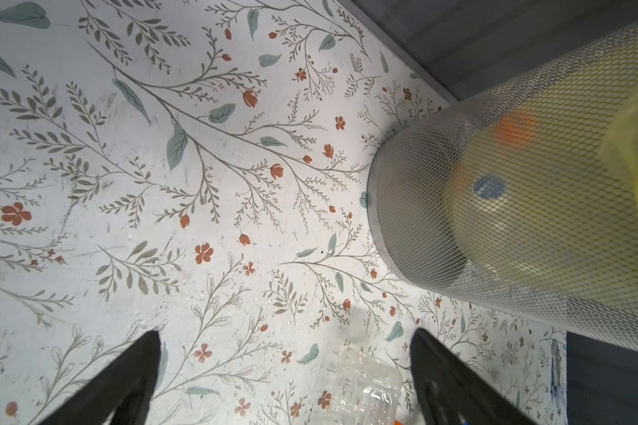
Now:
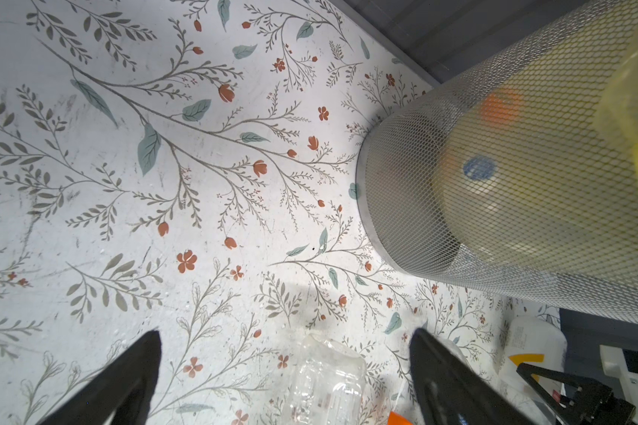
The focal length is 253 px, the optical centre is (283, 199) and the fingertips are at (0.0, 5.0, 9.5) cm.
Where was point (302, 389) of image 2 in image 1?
[303, 385]
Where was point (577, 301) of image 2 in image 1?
[578, 324]
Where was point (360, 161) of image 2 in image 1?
[373, 171]
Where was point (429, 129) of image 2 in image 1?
[442, 146]
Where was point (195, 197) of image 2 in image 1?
[215, 194]
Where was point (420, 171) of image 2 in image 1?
[430, 186]
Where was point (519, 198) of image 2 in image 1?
[525, 219]
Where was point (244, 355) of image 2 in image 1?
[251, 346]
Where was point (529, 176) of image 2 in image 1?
[536, 198]
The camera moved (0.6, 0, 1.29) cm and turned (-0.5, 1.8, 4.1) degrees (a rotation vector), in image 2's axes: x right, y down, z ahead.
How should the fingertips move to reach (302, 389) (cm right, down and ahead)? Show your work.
Match in image 1: (303, 385)
Lens distortion: small
With the camera's turn undone = (303, 385) rotated by (0.5, -1.8, -4.1) degrees = (308, 380)
Shift in y = 380 - 389 = -9 px, too small to triangulate
Depth ≈ 24.7 cm
Right of the camera ≈ 1.8 cm
Down from the camera ≈ 17.4 cm
Offset = (right, down, depth) - fingertips = (1.8, 17.4, 24.7) - (0.0, 5.0, 9.5) = (1.8, 12.4, 15.2) cm
Would the fingertips close on that exact spot? no
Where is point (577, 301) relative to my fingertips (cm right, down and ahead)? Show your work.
Match in image 1: (578, 324)
Lens distortion: small, but non-square pixels can throw off triangulation
Depth ≈ 19.7 cm
Right of the camera ≈ 23.0 cm
Down from the camera ≈ 7.5 cm
Offset = (right, down, depth) - fingertips = (23.0, 7.5, 19.7) - (0.0, 5.0, 9.5) = (23.0, 2.5, 10.2) cm
Would the fingertips close on that exact spot? no
